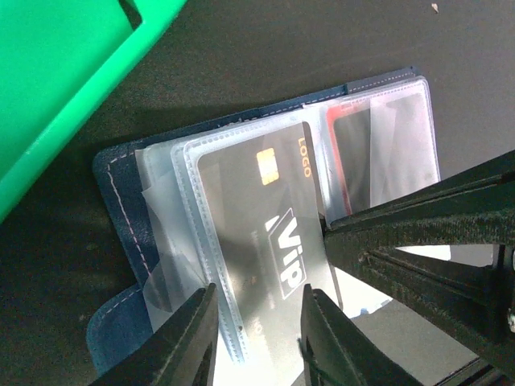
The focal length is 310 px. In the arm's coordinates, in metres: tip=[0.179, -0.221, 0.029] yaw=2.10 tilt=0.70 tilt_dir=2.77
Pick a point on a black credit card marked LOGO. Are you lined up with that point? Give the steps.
Black credit card marked LOGO: at (285, 240)
Spot straight below the gripper: (235, 292)
Error right in the image ≈ 0.022 m
Error up in the image ≈ 0.015 m
Image right, in the arm's axes = (cos(yaw), sin(yaw)) = (cos(2.10), sin(2.10)) = (-0.505, 0.863)
Image up, in the arm's axes = (-sin(yaw), cos(yaw)) = (-0.863, -0.505)
Move = error right × image right + error up × image up = 0.022 × (-0.505, 0.863) + 0.015 × (-0.863, -0.505) = (-0.024, 0.011) m
New position = tip + move = (0.179, -0.221) + (-0.024, 0.011) = (0.155, -0.210) m
Length of the move = √((-0.024)² + 0.011²) = 0.026 m
Lined up (within 0.02 m)? 0.026 ≥ 0.02, so no
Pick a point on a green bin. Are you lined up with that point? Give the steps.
Green bin: at (68, 50)
Spot straight below the gripper: (235, 292)
Error right in the image ≈ -0.048 m
Error up in the image ≈ 0.065 m
Image right, in the arm's axes = (cos(yaw), sin(yaw)) = (cos(2.10), sin(2.10)) = (-0.505, 0.863)
Image up, in the arm's axes = (-sin(yaw), cos(yaw)) = (-0.863, -0.505)
Move = error right × image right + error up × image up = -0.048 × (-0.505, 0.863) + 0.065 × (-0.863, -0.505) = (-0.032, -0.074) m
New position = tip + move = (0.179, -0.221) + (-0.032, -0.074) = (0.147, -0.295) m
Length of the move = √((-0.032)² + (-0.074)²) = 0.081 m
Lined up (within 0.02 m)? 0.081 ≥ 0.02, so no
